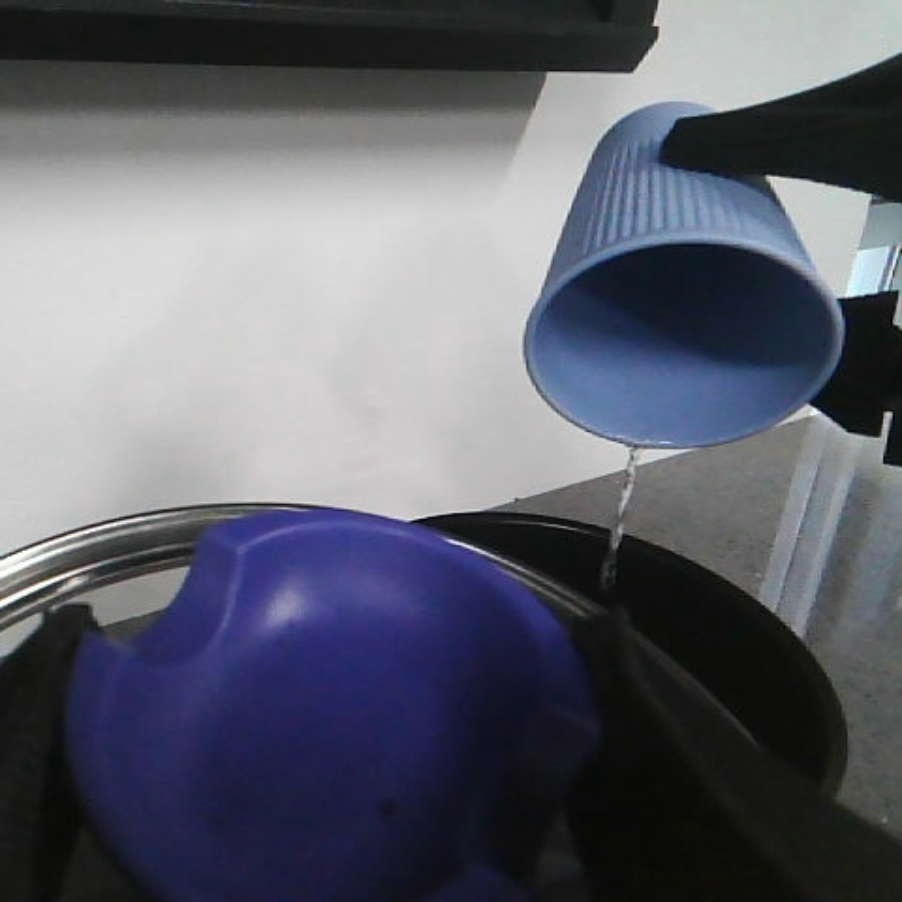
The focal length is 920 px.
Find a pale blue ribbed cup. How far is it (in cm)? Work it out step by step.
Position in the image: (686, 324)
Endpoints: (586, 176), (743, 437)
Span in the image = √((743 - 586)² + (437 - 176)²) = 305 px
Real span ≈ 10.0 cm
Depth = focal length · real span / span in the image = 920 · 10.0 / 305 = 30.2 cm
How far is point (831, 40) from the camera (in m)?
0.664
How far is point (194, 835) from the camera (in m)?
0.096
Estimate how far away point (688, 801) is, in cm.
8.9
